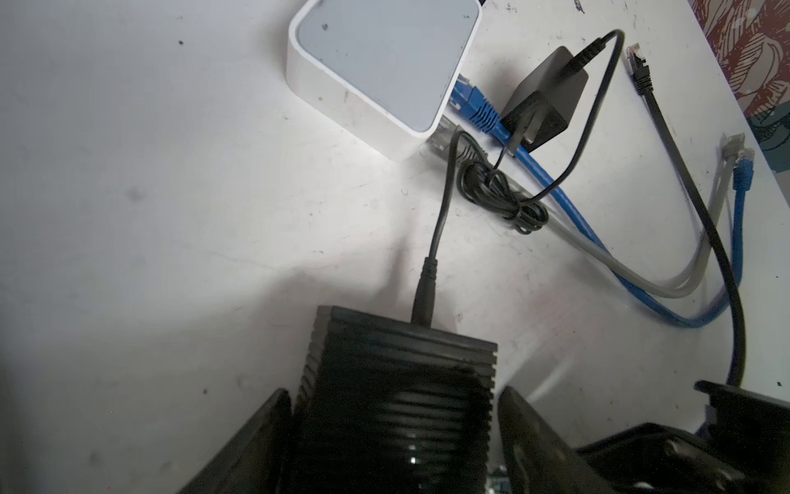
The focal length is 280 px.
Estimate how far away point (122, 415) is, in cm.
8.2
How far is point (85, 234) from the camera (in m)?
0.09
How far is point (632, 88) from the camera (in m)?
0.26
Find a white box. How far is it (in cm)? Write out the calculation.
Position in the image: (377, 55)
Edges: (286, 80), (454, 80)
Apparent size = 454 - 286 = 168 px
True size ≈ 7.7 cm
Depth = focal length · true size / apparent size = 280 · 7.7 / 168 = 12.8 cm
